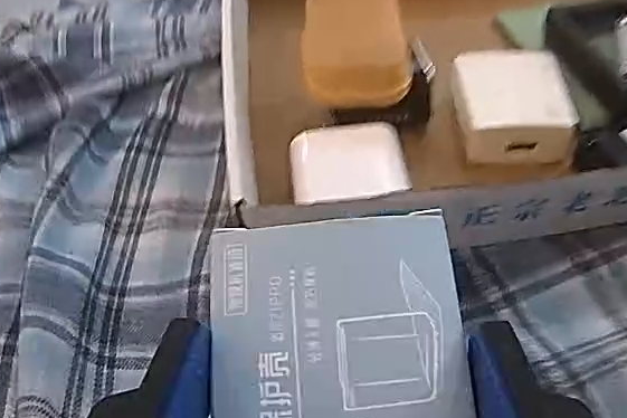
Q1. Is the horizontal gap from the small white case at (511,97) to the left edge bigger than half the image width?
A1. yes

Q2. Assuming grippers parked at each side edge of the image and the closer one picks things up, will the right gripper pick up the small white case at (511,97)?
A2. yes

